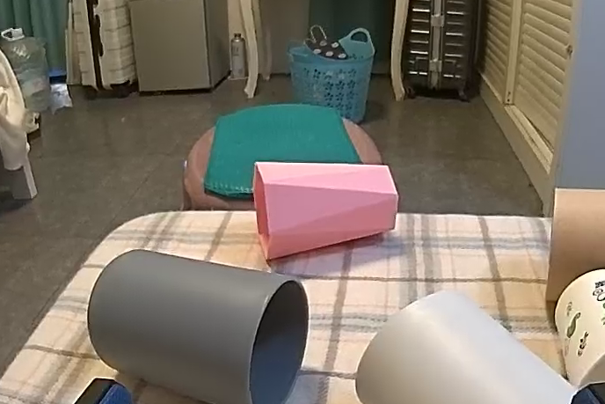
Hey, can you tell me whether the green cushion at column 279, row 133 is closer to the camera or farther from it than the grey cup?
Farther.

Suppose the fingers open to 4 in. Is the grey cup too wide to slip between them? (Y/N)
N.

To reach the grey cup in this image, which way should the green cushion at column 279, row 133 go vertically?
Down.

